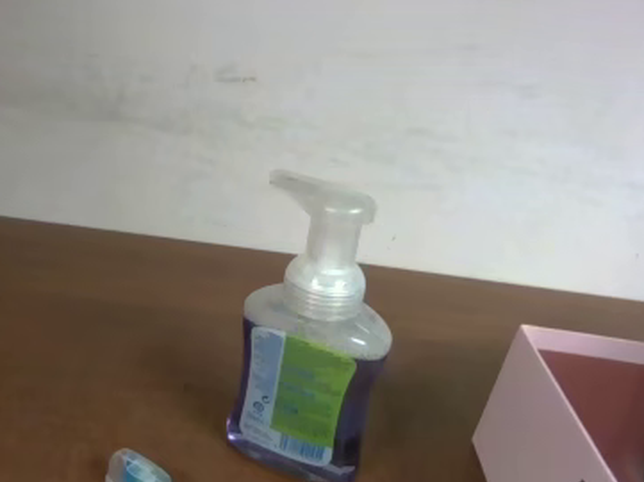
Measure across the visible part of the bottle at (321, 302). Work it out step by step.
Real size ≈ 16.3 cm
Opposite edges: (286, 469), (346, 188)
Size in pixels = √((346 - 286)² + (469 - 188)²) = 287 px
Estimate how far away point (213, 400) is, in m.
0.395
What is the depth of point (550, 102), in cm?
54.9
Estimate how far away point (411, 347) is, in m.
0.493
